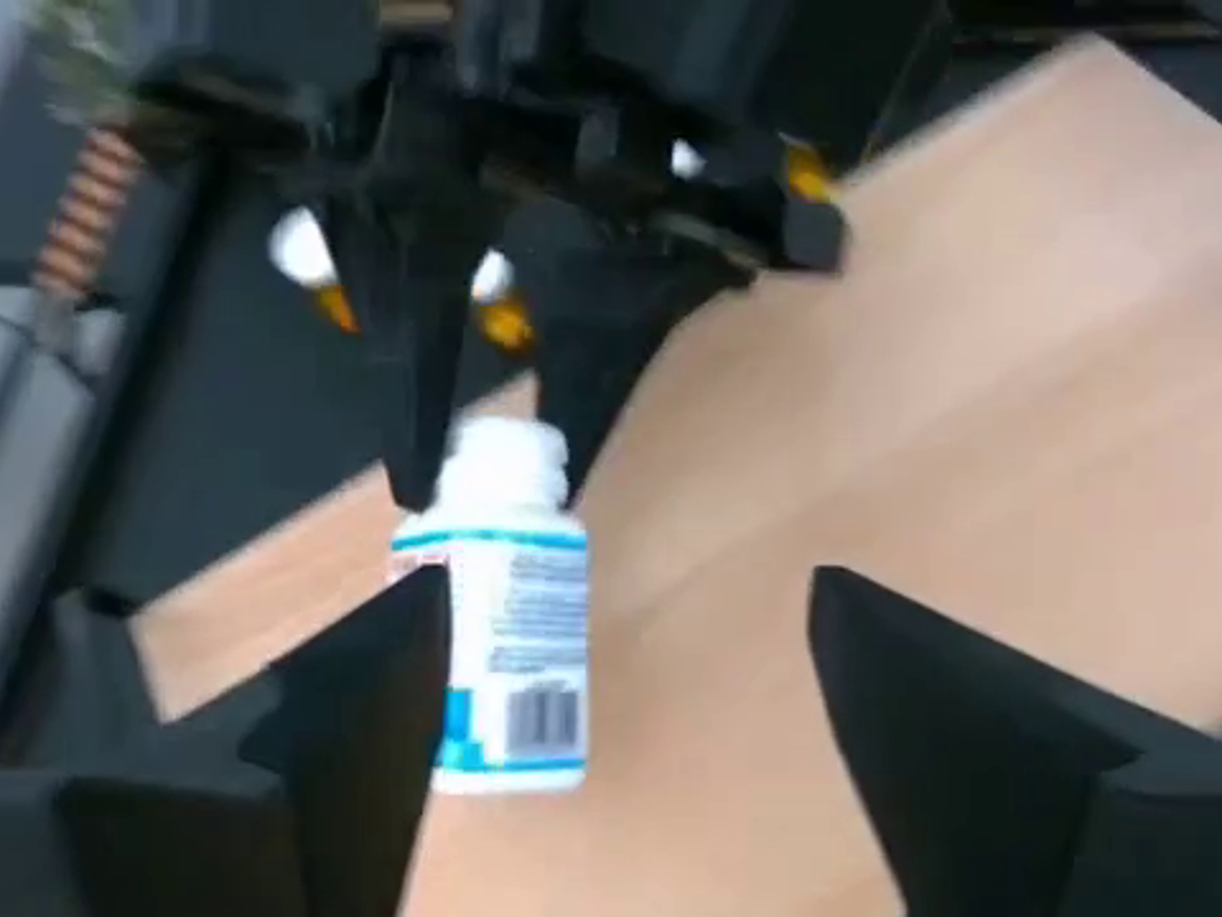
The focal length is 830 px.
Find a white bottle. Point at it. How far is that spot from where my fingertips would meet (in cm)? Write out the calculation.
Where the fingertips would meet: pixel (628, 610), depth ≈ 11.0 cm
White bottle: pixel (497, 531), depth ≈ 18.1 cm
Ahead = object depth − fingertip depth = 18.1 − 11.0 = 7.1 cm
Right of the fingertips ≈ -2.2 cm
Down from the fingertips ≈ -0.5 cm
Straight-line distance = √(ahead² + right² + down²) = √(7.1² + (-2.2)² + (-0.5)²) = 7.4 cm
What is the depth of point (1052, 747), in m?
0.06
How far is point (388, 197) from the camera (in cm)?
16.5
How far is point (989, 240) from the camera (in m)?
0.27
